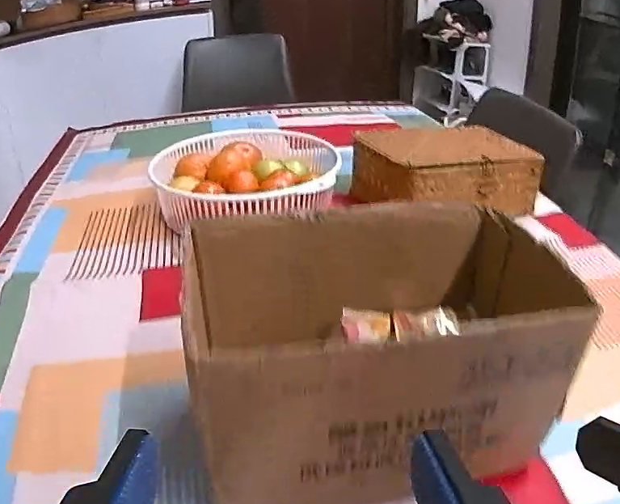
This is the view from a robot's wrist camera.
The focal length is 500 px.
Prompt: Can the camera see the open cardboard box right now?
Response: Yes

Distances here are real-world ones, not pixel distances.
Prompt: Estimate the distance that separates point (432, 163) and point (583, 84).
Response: 1.534 m

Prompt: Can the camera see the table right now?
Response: Yes

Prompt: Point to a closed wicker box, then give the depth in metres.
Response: (448, 167), 0.600 m

